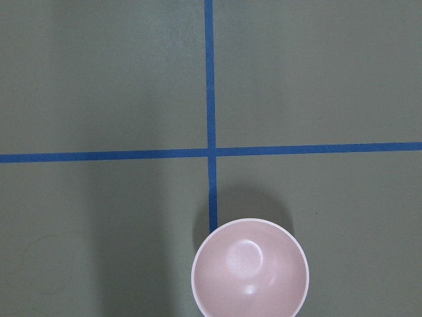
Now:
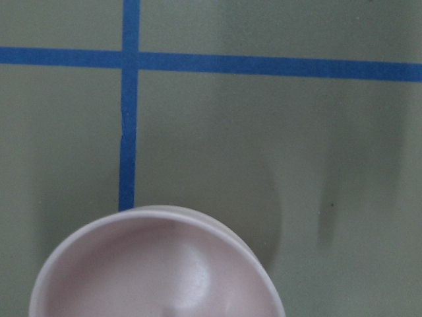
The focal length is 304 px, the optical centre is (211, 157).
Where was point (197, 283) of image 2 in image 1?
[255, 262]
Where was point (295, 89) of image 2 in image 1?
[291, 159]
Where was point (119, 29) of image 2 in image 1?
[205, 138]
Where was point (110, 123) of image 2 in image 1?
[203, 183]
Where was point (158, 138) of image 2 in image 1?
[228, 189]
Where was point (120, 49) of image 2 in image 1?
[207, 147]
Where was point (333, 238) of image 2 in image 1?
[319, 230]
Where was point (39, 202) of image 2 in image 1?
[166, 229]
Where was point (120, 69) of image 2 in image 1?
[207, 157]
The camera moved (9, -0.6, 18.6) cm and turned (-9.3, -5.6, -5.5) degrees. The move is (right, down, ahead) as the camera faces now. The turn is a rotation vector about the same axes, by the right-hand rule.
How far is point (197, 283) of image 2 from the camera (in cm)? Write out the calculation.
In image 1: (255, 262)
Lens distortion: small
Without the rotation = (255, 262) rotated by (9.3, 5.6, 5.5) degrees = (276, 216)
Shift in x = 276 - 197 = 79 px
Pixels from centre = 276 - 211 = 65 px
Depth = (focal length · move right - pixels from centre · move ahead) / shift = (304 · 9 - 65 · 18.6) / 79 = (2736 - 1209) / 79 = 1527 / 79 = 19.3 cm
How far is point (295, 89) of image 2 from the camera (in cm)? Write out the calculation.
In image 1: (291, 159)
Lens distortion: small
Without the rotation = (291, 159) rotated by (9.3, 5.6, 5.5) degrees = (327, 118)
Shift in x = 327 - 295 = 32 px
Pixels from centre = 327 - 211 = 116 px
Depth = (focal length · move right - pixels from centre · move ahead) / shift = (304 · 9 - 116 · 18.6) / 32 = (2736 - 2157.6) / 32 = 578.4 / 32 = 18.1 cm
